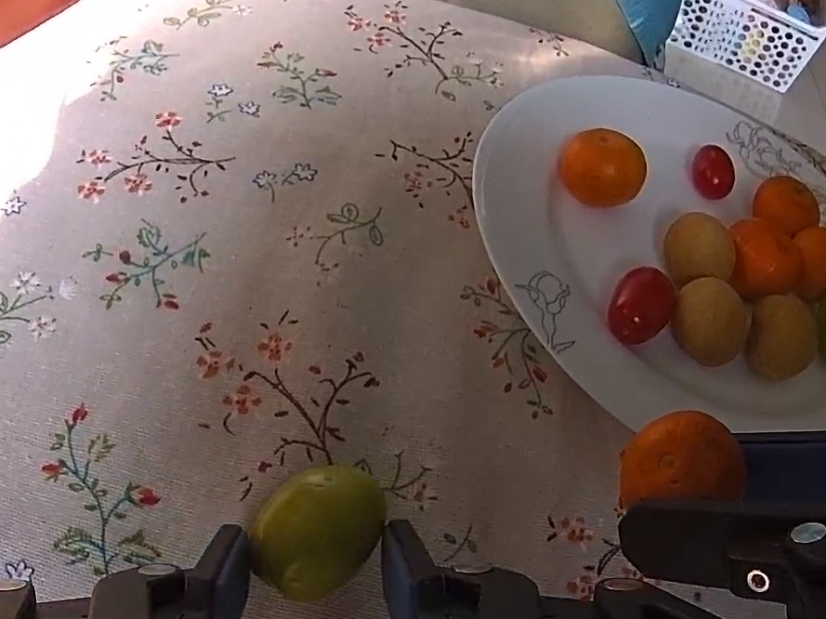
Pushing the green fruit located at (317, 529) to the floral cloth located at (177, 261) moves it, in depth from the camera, farther
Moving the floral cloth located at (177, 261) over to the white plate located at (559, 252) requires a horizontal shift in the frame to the right.
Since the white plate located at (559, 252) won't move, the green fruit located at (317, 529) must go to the right in the image to meet it.
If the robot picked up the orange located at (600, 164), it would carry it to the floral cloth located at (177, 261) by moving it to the left in the frame.
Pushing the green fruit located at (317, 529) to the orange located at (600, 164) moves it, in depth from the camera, farther
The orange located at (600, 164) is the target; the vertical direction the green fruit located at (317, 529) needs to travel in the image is up.
